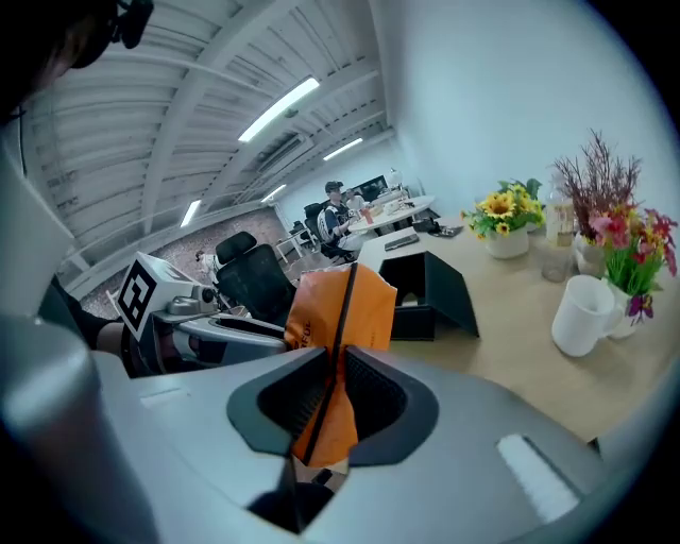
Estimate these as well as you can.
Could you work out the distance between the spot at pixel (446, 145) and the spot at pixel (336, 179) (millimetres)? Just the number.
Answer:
3813
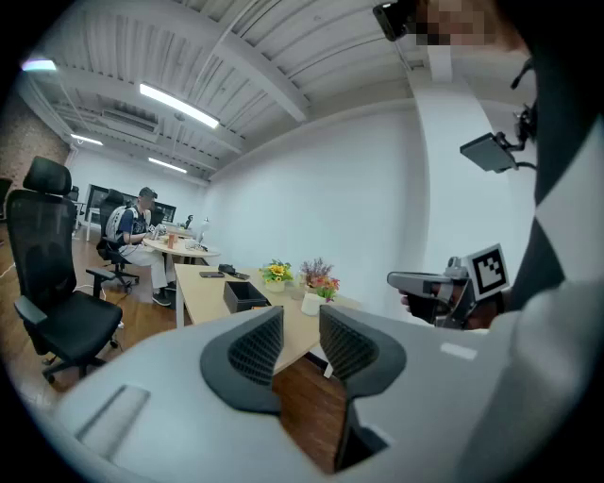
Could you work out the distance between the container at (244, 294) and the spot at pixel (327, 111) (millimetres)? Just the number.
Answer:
2148
